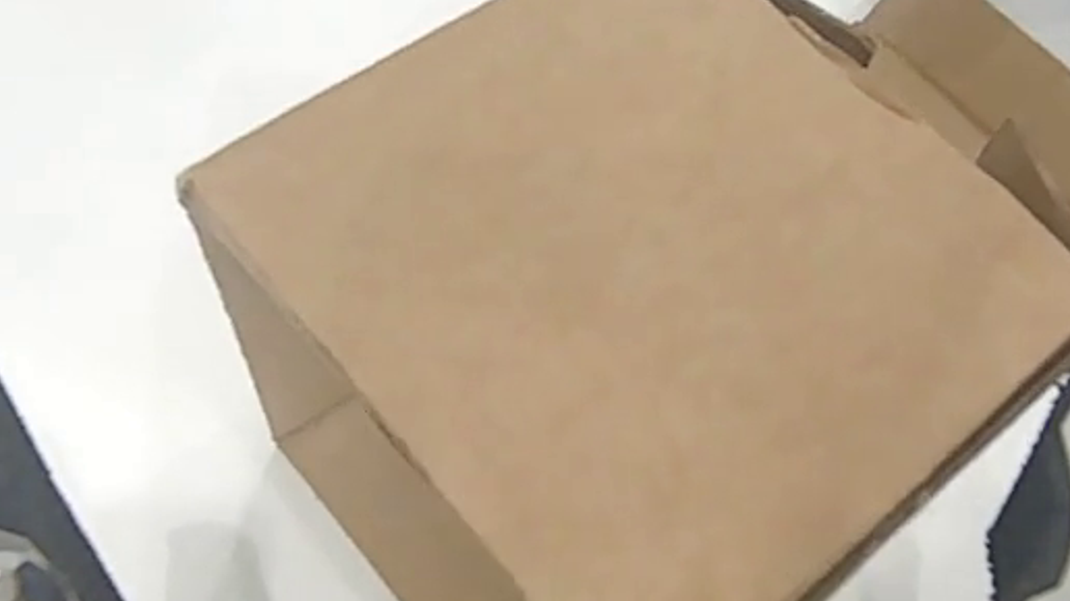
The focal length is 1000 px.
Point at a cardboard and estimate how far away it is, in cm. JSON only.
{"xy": [637, 293], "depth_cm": 10.6}
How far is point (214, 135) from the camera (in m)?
0.216
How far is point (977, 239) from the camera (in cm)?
11.5
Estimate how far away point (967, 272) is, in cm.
11.2
